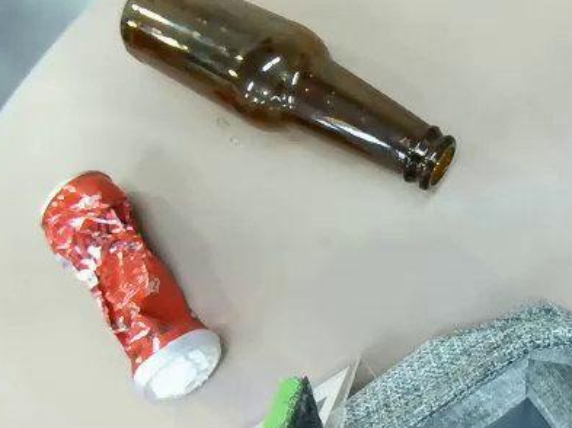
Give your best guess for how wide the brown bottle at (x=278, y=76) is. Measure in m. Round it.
0.05 m.
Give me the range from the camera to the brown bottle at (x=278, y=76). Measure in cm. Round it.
22 cm.
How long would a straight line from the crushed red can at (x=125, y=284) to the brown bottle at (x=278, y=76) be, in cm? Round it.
13 cm.
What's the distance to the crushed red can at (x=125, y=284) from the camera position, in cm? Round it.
25 cm.
